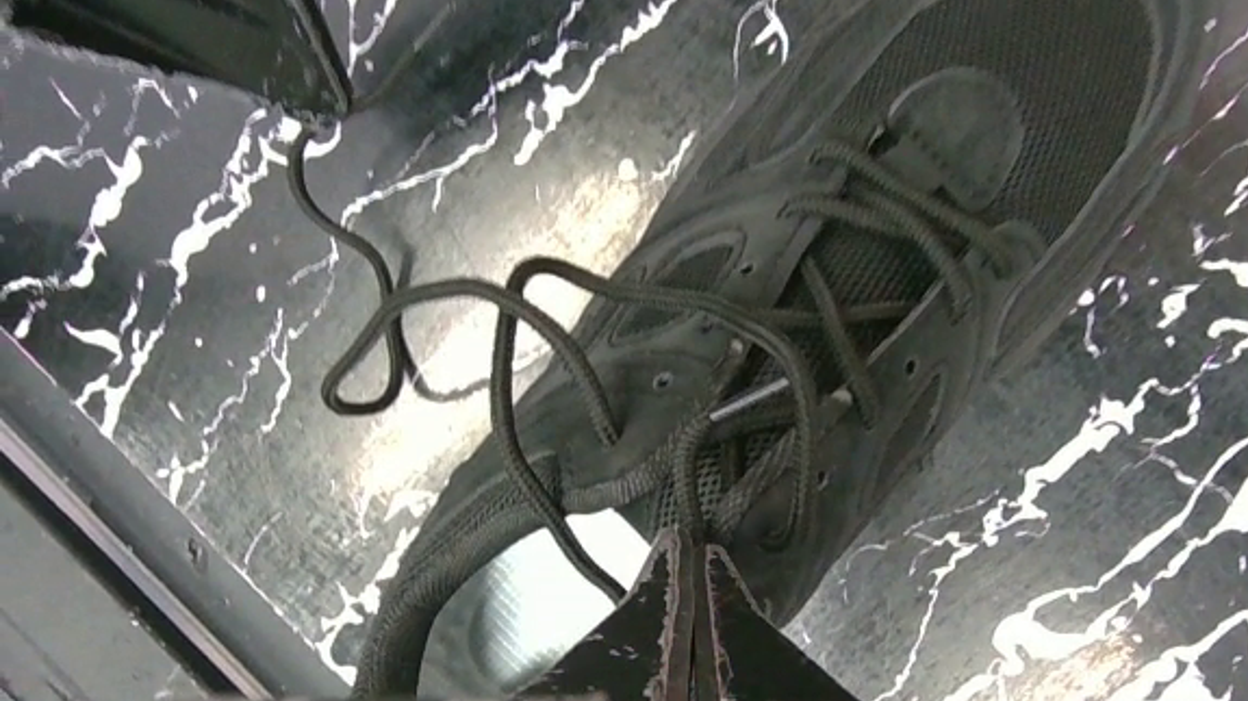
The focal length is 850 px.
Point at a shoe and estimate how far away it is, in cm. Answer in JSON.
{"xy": [914, 202], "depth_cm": 17.2}
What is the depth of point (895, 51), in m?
0.187
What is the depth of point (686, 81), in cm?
25.5
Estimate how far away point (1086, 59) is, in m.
0.178
